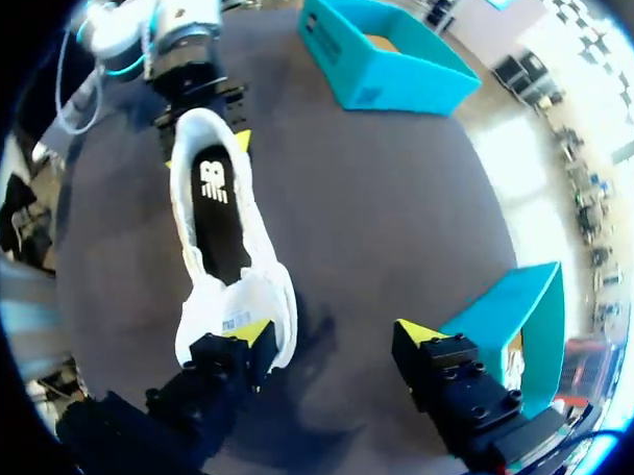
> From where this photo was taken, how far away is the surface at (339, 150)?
Estimated at 32.5 cm.
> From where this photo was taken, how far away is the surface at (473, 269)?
Estimated at 33.2 cm.
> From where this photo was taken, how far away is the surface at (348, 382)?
Estimated at 25.2 cm.
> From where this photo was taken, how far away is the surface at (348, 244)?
Estimated at 29.5 cm.
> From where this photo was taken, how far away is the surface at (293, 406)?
Estimated at 23.1 cm.
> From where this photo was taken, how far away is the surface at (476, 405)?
Estimated at 4.3 cm.
